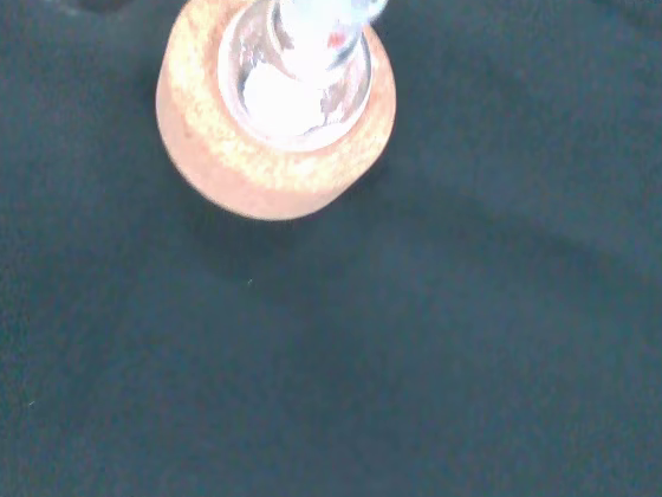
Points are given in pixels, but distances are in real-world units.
Measured point to point, point (x=633, y=228) and point (x=186, y=289) are 195mm apart.
Point (x=186, y=289) sits 239mm from the camera.
The actual distance between point (x=351, y=185) and point (x=417, y=38) is close to 75mm.
Measured from the camera, the farther of point (x=213, y=263) and point (x=602, y=38) is point (x=602, y=38).
The depth gap between point (x=351, y=185) and the farther point (x=633, y=228) is 43mm.
The range from the camera to point (x=417, y=38) is 299mm.
The image puts point (x=453, y=176) at a depth of 288mm.
